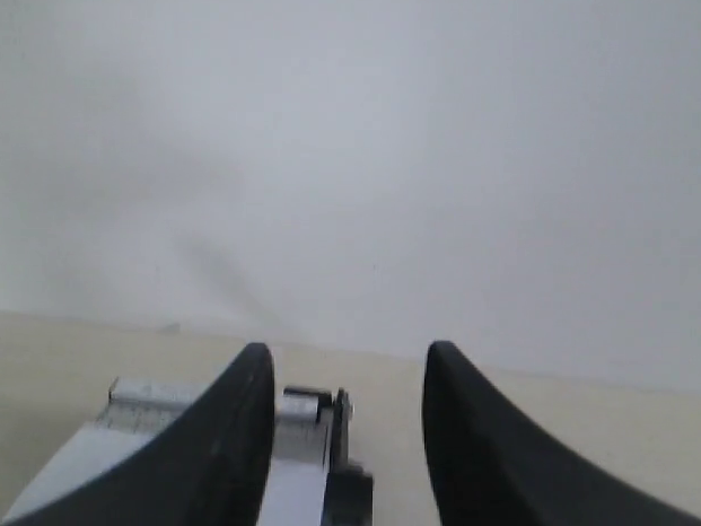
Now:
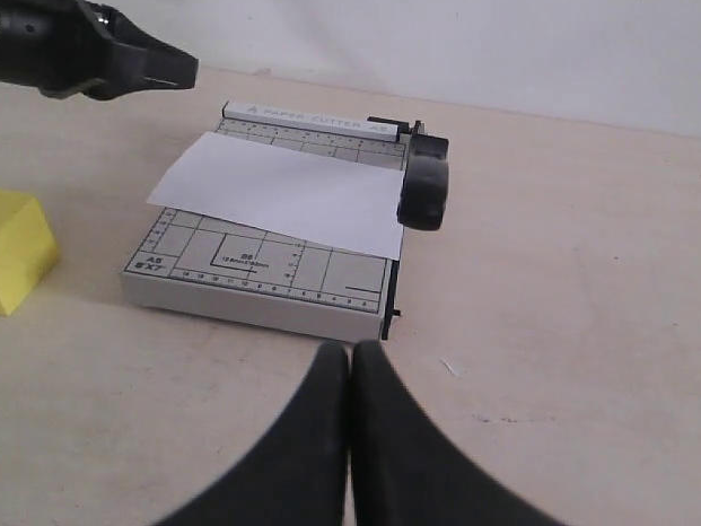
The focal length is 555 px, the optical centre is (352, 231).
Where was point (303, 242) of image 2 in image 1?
out of view
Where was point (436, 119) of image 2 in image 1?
[361, 378]
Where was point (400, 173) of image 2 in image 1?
[322, 468]
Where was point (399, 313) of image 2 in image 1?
out of view
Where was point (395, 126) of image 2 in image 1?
[315, 401]
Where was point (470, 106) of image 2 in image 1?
[396, 361]
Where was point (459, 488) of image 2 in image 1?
on the gripper
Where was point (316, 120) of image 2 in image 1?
hidden
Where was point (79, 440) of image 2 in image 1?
out of view
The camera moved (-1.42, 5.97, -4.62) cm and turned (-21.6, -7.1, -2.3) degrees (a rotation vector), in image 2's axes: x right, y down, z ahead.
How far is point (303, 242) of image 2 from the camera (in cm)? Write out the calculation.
In image 1: out of view, so can't triangulate
Depth ≈ 40.6 cm
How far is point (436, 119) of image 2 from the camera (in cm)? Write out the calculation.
In image 1: (361, 378)
Lens distortion: small
With the camera's turn undone = (361, 378) rotated by (21.6, 7.1, 2.3) degrees = (428, 167)
Disparity in y = 167 − 119 = 48 px
Pixels from centre = 167 − 231 = -64 px
Depth = (focal length × move down − pixels from centre × move ahead) / disparity = (555 × 5.97 − (-64) × (-4.62)) / 48 = (3313.35 − 295.68) / 48 = 3017.67 / 48 = 62.9 cm
